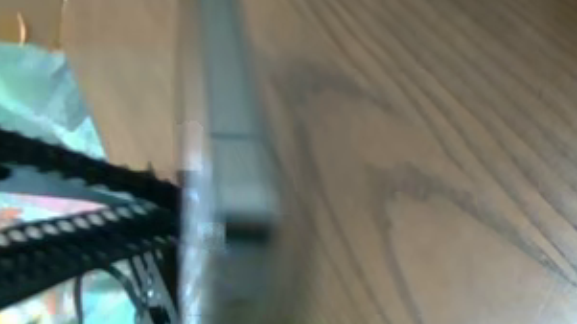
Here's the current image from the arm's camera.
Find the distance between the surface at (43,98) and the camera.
83.3 centimeters

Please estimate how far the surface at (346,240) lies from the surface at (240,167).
22.3 centimeters

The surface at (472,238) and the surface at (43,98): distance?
72.6 centimeters

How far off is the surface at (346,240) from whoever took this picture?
30.2 centimeters

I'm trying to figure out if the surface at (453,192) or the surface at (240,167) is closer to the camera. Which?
the surface at (240,167)

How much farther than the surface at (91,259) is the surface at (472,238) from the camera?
7.5 centimeters

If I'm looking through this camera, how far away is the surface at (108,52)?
61.7 centimeters

